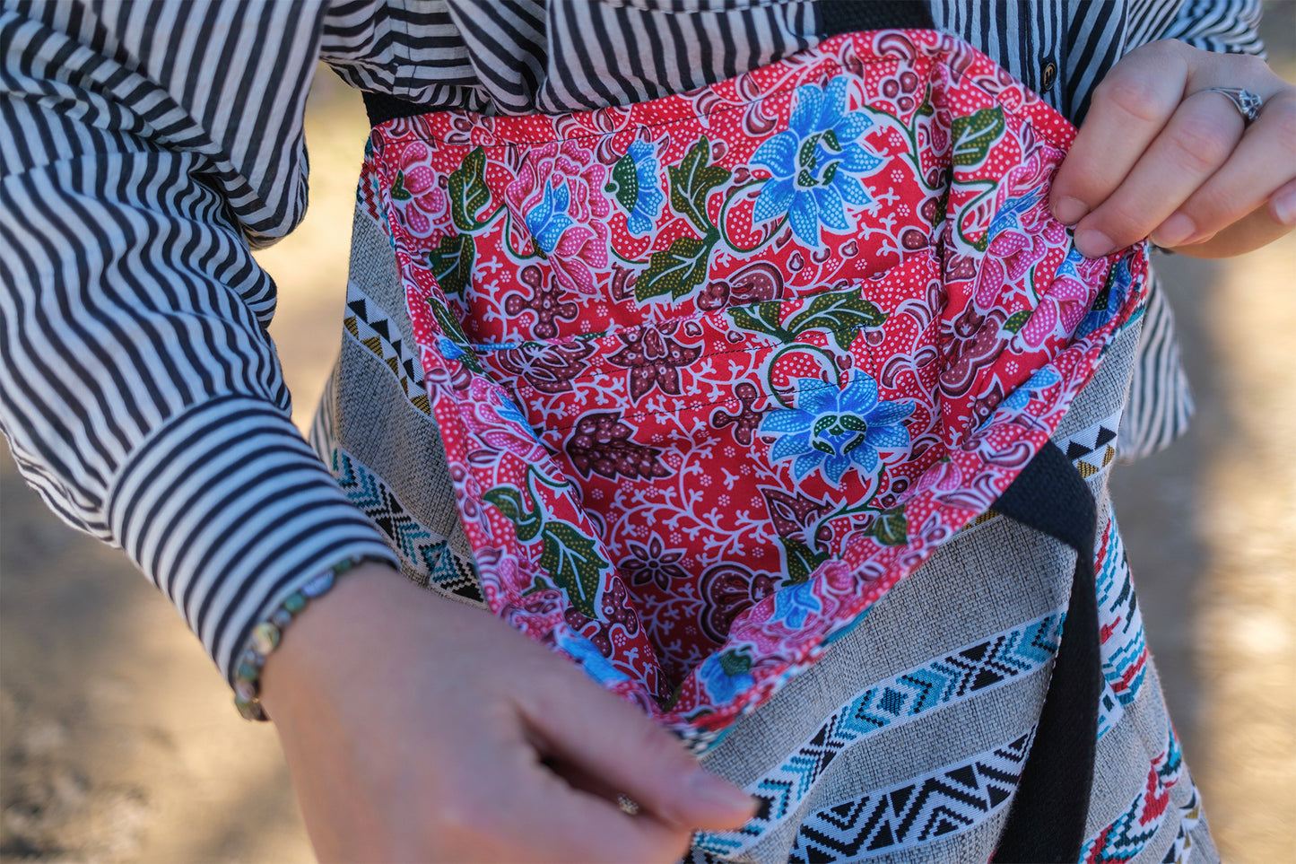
From this vantage point, how far off is the shirt cuff seen at (233, 518) in cm? Format: JSON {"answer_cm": 34.9}
Q: distance between the shirt cuff seen at (233, 518) and the beaded bracelet seen at (273, 637) in cm? Format: JSON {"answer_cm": 3.9}
Is the beaded bracelet seen at (273, 637) or is the spot at (641, 495) the farther one from the camera? Format: JSON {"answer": "spot at (641, 495)"}
Of the spot at (382, 201) and the spot at (250, 33), which is a longer way from the camera? Format: JSON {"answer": "spot at (382, 201)"}
Under 60 cm from the camera, the spot at (276, 21)? Format: JSON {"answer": true}
